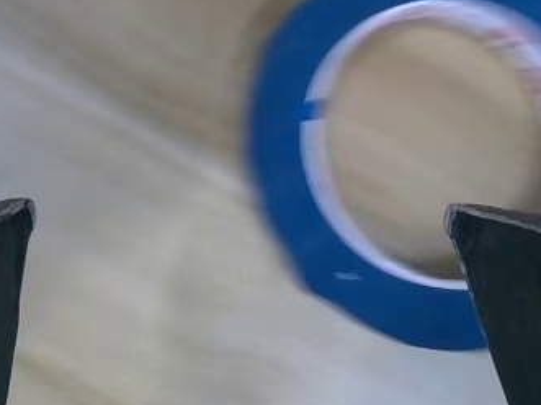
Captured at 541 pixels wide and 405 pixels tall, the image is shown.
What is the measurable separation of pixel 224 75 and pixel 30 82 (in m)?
0.052

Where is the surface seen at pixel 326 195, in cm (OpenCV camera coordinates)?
(1.5, -0.2, 17.9)

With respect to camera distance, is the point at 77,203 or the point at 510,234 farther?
the point at 77,203

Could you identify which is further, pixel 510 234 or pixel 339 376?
pixel 339 376

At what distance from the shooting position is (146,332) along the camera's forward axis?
0.168 meters

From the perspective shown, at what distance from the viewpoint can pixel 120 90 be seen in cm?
16.9

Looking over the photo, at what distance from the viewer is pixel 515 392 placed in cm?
9.3

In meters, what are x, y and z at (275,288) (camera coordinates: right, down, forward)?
(0.001, 0.023, 0.176)

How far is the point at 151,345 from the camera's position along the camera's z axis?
0.168m

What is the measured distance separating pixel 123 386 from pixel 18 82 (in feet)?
0.275

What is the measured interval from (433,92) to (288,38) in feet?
0.149

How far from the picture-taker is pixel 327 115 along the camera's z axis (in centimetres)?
18.2

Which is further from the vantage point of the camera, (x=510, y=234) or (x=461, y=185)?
(x=461, y=185)

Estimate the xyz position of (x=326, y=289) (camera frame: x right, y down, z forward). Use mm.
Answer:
(14, 23, 177)

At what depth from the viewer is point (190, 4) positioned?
17.4cm

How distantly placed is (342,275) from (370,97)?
0.051 meters

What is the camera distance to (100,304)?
0.166 m

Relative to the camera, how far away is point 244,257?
17.5cm

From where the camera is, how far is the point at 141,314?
0.168 meters

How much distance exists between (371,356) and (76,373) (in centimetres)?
7.8
